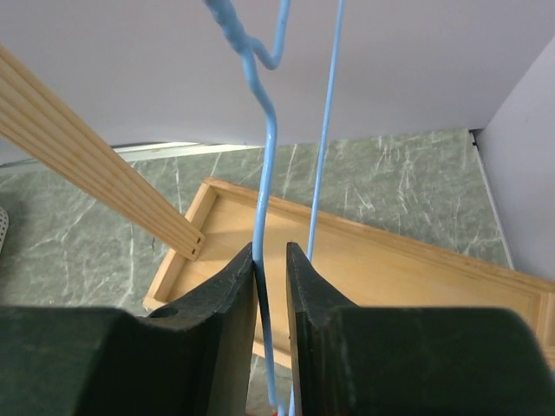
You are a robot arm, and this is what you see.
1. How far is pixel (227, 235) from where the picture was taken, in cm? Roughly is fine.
60 centimetres
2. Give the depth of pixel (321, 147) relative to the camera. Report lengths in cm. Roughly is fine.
64 centimetres
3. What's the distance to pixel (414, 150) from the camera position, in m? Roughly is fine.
0.63 metres
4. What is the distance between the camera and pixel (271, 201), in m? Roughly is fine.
0.57 metres
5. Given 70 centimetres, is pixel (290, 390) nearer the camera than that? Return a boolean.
true
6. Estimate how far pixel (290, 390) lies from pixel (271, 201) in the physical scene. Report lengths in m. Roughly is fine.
0.29 metres
